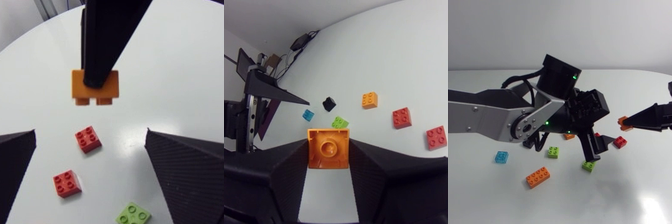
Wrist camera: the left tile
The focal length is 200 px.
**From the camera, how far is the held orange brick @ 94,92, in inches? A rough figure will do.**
roughly 5 in

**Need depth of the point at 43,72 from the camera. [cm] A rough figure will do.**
roughly 49 cm

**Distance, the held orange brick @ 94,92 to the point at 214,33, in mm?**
roughly 435 mm

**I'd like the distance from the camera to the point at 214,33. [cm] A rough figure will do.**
roughly 41 cm

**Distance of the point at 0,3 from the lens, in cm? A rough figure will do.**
roughly 71 cm

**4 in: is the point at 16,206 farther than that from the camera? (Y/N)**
Y

